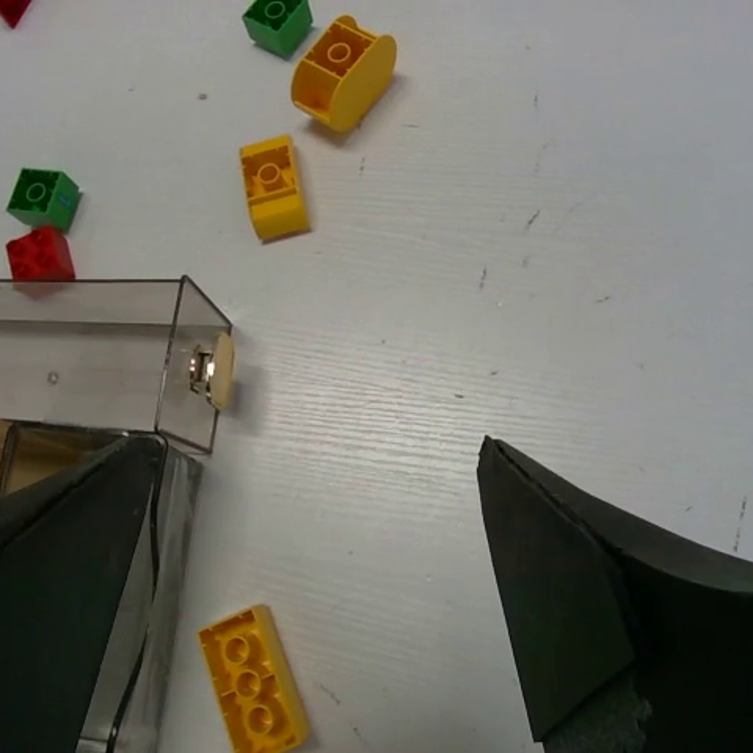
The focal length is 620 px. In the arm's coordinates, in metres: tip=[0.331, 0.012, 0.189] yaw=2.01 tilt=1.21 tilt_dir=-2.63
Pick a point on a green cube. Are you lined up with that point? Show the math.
Green cube: at (278, 24)
Spot straight below the gripper: (391, 525)
Error right in the image ≈ -0.065 m
Error up in the image ≈ 0.316 m
Image right, in the arm's axes = (cos(yaw), sin(yaw)) = (cos(2.01), sin(2.01)) = (-0.425, 0.905)
Image up, in the arm's axes = (-sin(yaw), cos(yaw)) = (-0.905, -0.425)
Move = error right × image right + error up × image up = -0.065 × (-0.425, 0.905) + 0.316 × (-0.905, -0.425) = (-0.258, -0.193) m
Goal = tip + move = (0.331, 0.012) + (-0.258, -0.193) = (0.073, -0.181) m
Distance to move = √((-0.258)² + (-0.193)²) = 0.322 m
Lined up (within 0.02 m)? 0.322 ≥ 0.02, so no
